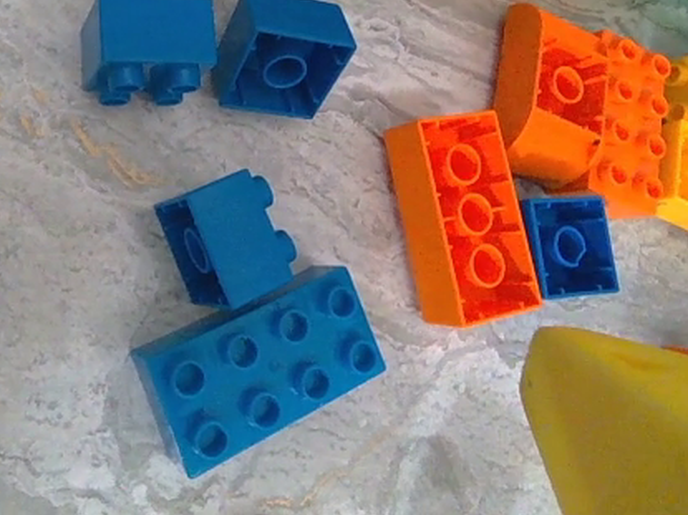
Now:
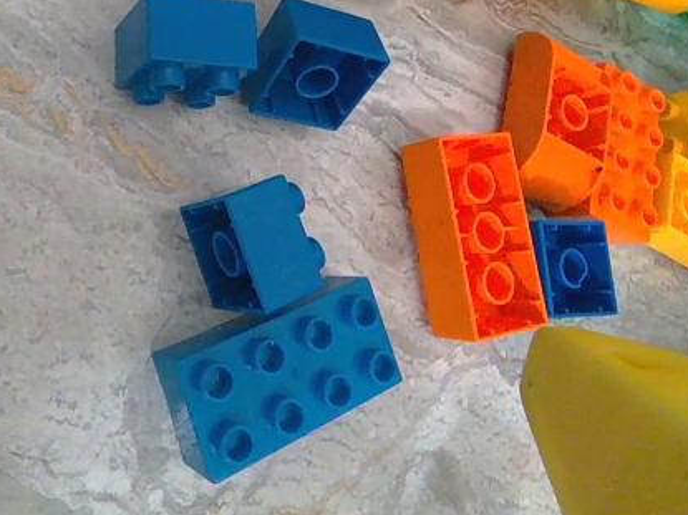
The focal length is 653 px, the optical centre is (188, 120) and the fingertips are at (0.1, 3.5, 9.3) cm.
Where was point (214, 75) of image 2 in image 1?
[174, 72]
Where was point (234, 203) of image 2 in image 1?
[196, 200]
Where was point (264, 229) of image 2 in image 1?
[228, 225]
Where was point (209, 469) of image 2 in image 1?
[186, 465]
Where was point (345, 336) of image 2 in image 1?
[322, 328]
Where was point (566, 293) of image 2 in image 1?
[564, 272]
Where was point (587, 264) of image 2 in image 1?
[585, 241]
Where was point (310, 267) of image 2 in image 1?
[279, 261]
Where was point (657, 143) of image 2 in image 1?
[661, 111]
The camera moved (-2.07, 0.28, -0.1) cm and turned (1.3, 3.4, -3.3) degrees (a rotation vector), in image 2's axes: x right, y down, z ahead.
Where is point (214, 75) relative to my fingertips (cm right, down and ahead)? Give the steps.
In image 1: (174, 72)
Lens distortion: small
Without the rotation = (174, 72) rotated by (-1.3, -3.4, 3.3) degrees = (138, 85)
Parallax in x = 138 - 214 = -76 px
Pixels from centre = 138 - 188 = -50 px
Depth = (focal length · move right - pixels from centre · move ahead) / parallax = (653 · (-2.07) - (-50) · (-0.1)) / (-76) = (-1351.71 - 5) / (-76) = -1356.71 / (-76) = 17.9 cm
Right of the camera = (x - centre x) · depth / focal length = (214 - 188) · 17.9 / 653 = 0.7 cm
Down from the camera = (y - centre y) · depth / focal length = (75 - 120) · 17.9 / 653 = -1.2 cm
Offset = (right, down, depth) - fingertips = (0.7, -1.2, 17.9) - (0.1, 3.5, 9.3) = (0.6, -4.7, 8.6) cm
Between the fingers? no
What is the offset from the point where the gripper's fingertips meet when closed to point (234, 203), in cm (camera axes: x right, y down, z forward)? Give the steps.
In image 1: (196, 200)
Lens distortion: small
Without the rotation = (196, 200) rotated by (-1.3, -3.4, 3.3) degrees = (152, 214)
Parallax in x = 152 - 234 = -82 px
Pixels from centre = 152 - 188 = -36 px
Depth = (focal length · move right - pixels from centre · move ahead) / parallax = (653 · (-2.07) - (-36) · (-0.1)) / (-82) = (-1351.71 - 3.6) / (-82) = -1355.31 / (-82) = 16.5 cm
Right of the camera = (x - centre x) · depth / focal length = (234 - 188) · 16.5 / 653 = 1.2 cm
Down from the camera = (y - centre y) · depth / focal length = (203 - 120) · 16.5 / 653 = 2.1 cm
Offset = (right, down, depth) - fingertips = (1.2, 2.1, 16.5) - (0.1, 3.5, 9.3) = (1.1, -1.4, 7.2) cm
Between the fingers? no
